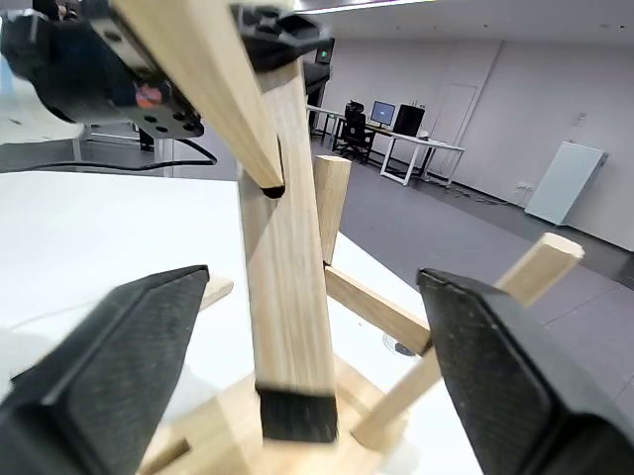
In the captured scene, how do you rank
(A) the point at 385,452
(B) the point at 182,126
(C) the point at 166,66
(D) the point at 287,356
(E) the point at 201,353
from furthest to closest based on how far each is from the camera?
(E) the point at 201,353, (A) the point at 385,452, (B) the point at 182,126, (D) the point at 287,356, (C) the point at 166,66

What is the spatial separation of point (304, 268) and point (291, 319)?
2.1 cm

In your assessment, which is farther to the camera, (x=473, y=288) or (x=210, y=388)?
(x=210, y=388)

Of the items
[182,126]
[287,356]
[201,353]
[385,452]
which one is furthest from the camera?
[201,353]

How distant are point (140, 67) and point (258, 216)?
0.091m

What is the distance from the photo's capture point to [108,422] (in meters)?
0.055

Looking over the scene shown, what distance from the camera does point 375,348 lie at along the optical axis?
1.304 feet

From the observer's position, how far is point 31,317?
12.49 inches

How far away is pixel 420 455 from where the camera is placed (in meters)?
0.284

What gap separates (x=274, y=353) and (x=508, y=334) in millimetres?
86

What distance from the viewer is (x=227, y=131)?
8.5cm

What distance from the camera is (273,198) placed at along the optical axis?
129 mm

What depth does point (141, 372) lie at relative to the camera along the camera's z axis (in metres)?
0.065

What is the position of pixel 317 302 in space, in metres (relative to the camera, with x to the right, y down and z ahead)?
(0.001, 0.020, 0.124)

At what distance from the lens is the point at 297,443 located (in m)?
0.121

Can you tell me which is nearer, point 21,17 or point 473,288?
point 473,288

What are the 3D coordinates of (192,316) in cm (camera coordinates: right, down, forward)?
(-3.7, 1.9, 9.1)

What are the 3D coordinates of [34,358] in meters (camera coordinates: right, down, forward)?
(-0.264, 0.098, 0.279)

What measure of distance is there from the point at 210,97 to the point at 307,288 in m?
0.077

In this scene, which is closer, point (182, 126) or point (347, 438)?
point (182, 126)

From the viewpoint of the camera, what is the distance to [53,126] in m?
0.176

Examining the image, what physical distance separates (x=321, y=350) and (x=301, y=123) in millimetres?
100

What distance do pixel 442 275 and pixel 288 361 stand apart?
0.069 metres
